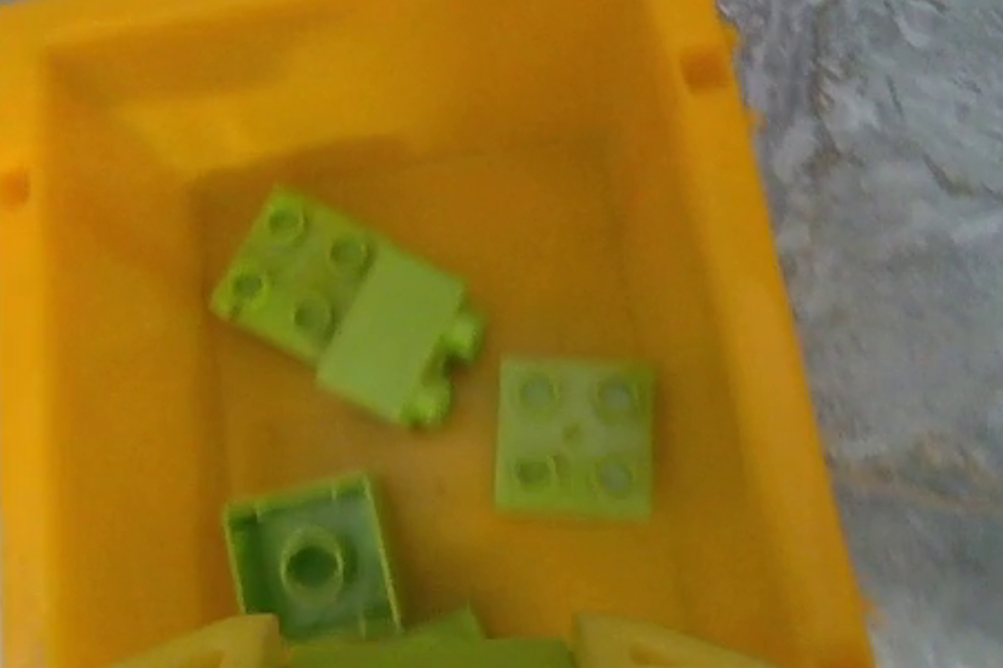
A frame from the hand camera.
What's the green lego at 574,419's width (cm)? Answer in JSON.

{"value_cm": 3.0}

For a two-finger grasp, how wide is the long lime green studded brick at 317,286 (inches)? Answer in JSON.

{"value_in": 1.2}

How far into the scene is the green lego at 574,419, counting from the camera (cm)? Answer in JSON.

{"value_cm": 17.8}

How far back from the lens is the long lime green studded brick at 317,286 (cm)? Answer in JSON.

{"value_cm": 18.8}

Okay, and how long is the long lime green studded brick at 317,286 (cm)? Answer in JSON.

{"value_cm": 5.5}

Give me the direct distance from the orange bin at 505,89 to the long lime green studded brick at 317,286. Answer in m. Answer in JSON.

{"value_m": 0.058}

